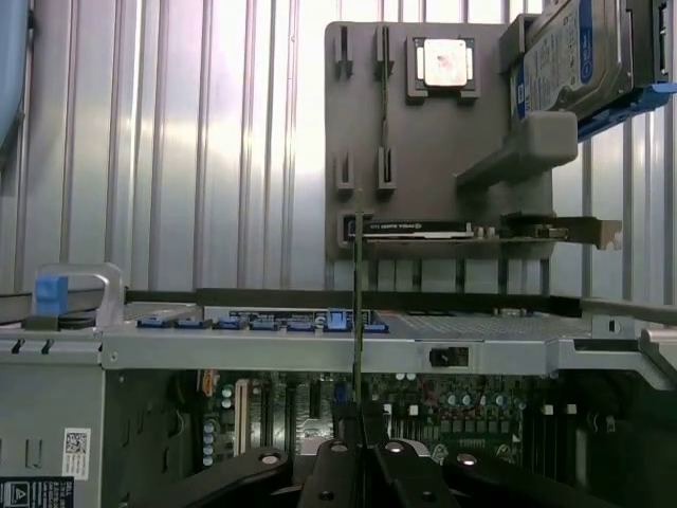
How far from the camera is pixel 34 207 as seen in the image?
36.7 centimetres

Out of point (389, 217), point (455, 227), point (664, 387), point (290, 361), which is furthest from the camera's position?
point (389, 217)

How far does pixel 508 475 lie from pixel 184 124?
14.80 inches

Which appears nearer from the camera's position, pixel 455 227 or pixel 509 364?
pixel 509 364

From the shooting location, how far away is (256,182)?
1.238ft

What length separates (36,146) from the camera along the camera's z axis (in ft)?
1.212

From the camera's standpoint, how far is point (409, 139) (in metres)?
0.373

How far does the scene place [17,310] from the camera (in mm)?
234

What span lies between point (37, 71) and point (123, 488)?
0.363m

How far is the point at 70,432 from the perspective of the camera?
0.207m

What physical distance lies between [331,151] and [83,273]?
0.221m

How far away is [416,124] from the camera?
1.227 ft

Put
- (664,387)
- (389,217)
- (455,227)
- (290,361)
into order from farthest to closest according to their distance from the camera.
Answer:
(389,217)
(455,227)
(664,387)
(290,361)

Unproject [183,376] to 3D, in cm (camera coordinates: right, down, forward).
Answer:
(-11.4, 8.7, 30.8)

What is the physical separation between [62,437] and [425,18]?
1.395ft

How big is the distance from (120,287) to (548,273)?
1.164 feet

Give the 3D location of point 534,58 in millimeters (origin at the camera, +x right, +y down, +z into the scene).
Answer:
(157, -160, 329)

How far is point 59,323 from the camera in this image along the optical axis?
21.5 centimetres

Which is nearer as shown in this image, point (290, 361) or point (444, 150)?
point (290, 361)

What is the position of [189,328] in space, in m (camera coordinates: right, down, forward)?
(-0.080, 0.038, 0.225)

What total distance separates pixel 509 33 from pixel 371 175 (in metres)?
0.172

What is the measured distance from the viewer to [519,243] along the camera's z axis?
1.253ft
